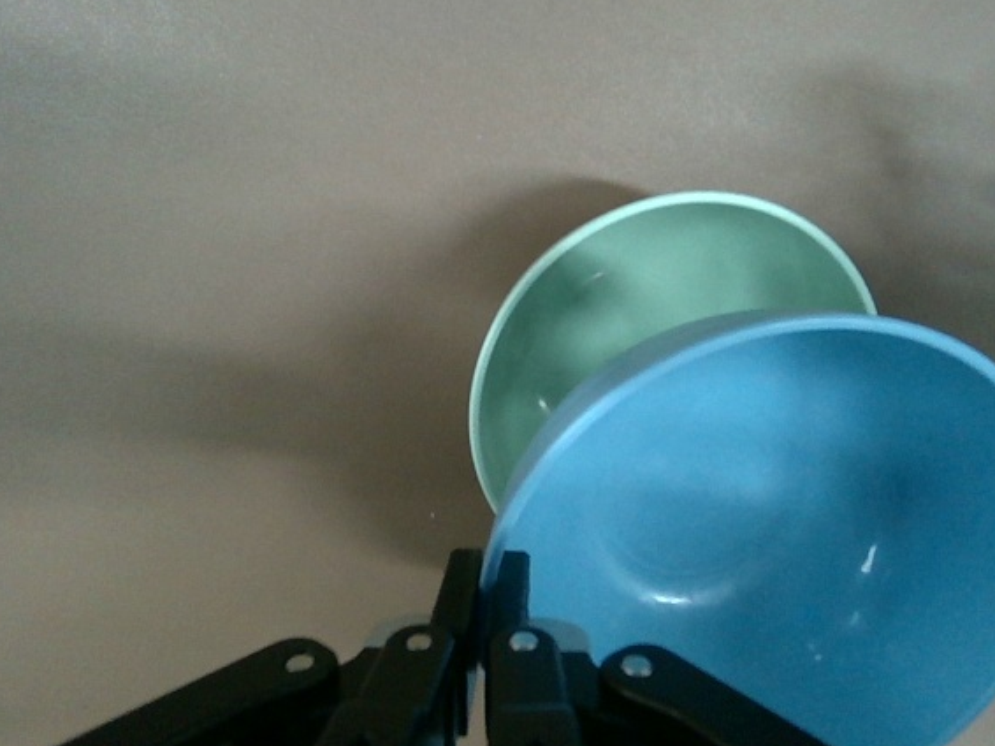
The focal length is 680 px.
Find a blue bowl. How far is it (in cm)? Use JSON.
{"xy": [809, 526], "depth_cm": 19.4}
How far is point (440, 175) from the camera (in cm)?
22.8
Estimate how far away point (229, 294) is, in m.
0.230
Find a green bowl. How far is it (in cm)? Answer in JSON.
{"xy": [667, 308], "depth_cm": 24.0}
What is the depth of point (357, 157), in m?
0.222
